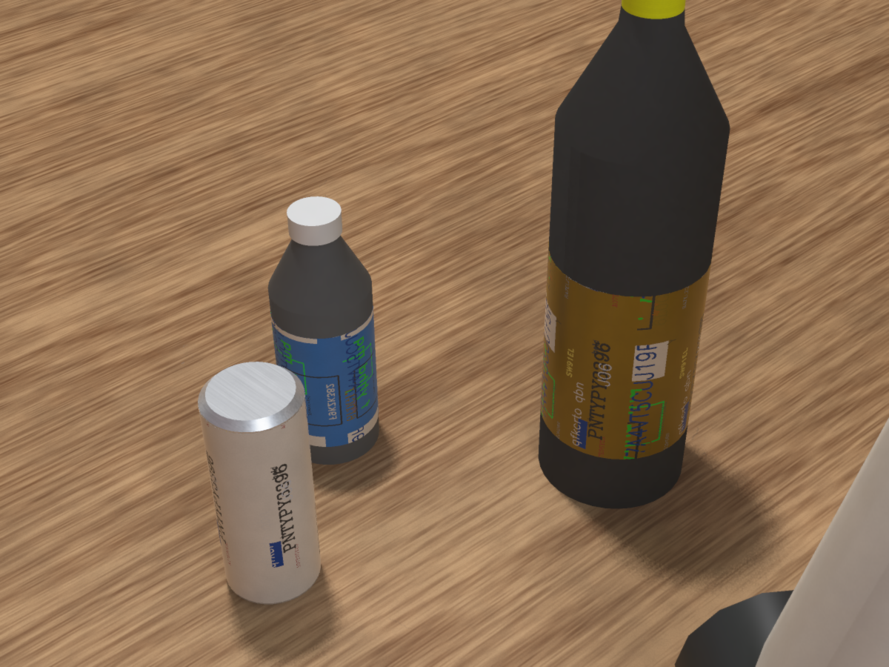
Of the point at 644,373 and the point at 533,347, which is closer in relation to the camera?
the point at 644,373

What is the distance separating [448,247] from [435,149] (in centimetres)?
14.5

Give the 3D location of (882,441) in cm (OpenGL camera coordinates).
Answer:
(12.8, -3.1, -38.5)

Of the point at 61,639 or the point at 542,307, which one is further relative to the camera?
the point at 542,307

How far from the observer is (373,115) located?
45.44 inches

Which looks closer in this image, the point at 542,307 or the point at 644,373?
the point at 644,373

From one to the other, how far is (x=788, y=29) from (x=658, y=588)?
73.7cm

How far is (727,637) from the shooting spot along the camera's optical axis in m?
0.464

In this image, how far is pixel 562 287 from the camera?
2.309ft

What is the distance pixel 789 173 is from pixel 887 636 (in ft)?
2.398

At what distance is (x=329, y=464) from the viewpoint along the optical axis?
80.8 centimetres

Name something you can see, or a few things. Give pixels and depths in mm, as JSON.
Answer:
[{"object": "can", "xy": [261, 480], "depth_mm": 660}]

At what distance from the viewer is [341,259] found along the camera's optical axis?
0.739 metres

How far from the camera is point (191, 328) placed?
916 millimetres

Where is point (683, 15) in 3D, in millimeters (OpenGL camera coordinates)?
(113, 151, -626)

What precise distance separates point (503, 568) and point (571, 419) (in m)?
0.092

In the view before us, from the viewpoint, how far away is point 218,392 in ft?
2.154

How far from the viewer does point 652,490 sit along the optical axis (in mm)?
775
